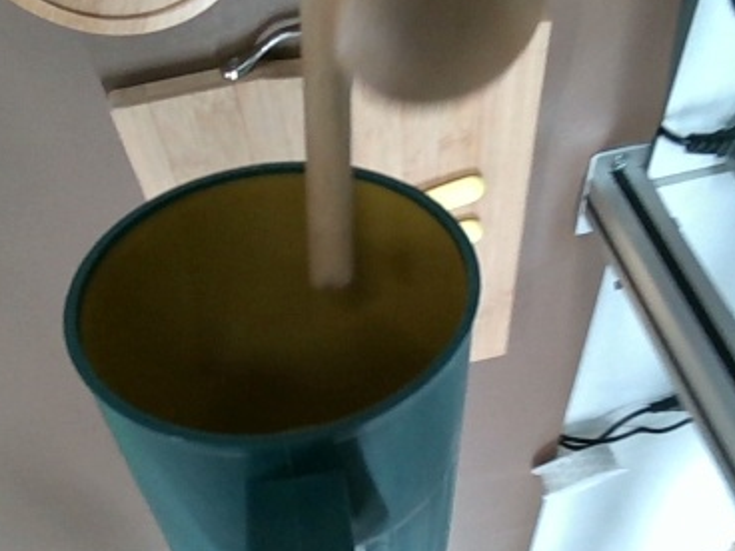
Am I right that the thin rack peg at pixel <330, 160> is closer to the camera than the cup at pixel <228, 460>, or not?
no
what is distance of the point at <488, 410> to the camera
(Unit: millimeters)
around 787 mm
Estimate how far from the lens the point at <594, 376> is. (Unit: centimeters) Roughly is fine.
around 79 cm
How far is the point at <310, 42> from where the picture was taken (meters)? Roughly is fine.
around 0.12 m
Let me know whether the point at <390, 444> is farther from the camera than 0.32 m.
no
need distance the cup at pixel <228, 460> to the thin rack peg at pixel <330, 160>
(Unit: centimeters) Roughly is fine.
around 7 cm
